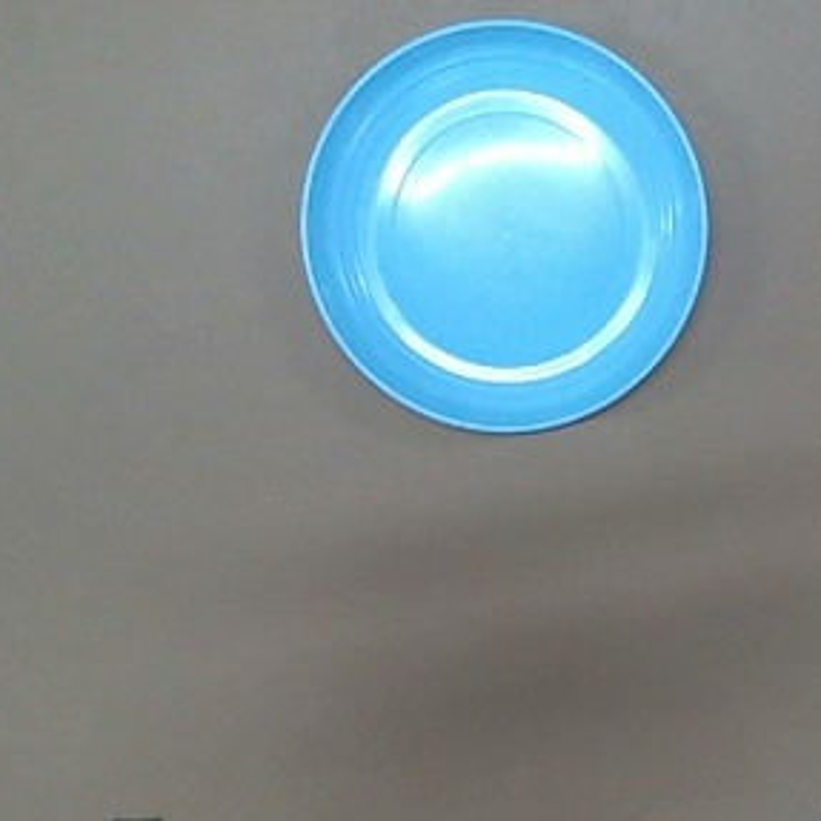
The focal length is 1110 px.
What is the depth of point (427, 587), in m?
0.59
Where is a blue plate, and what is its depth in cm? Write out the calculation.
Location: (507, 198)
Edges: (503, 24), (503, 430)
Span in the image = 430 − 24 = 406 px
True span ≈ 19.7 cm
Depth = focal length × true span ÷ span in the image = 1110 × 19.7 ÷ 406 = 53.9 cm
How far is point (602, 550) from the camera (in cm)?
58.7
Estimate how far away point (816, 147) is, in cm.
55.6
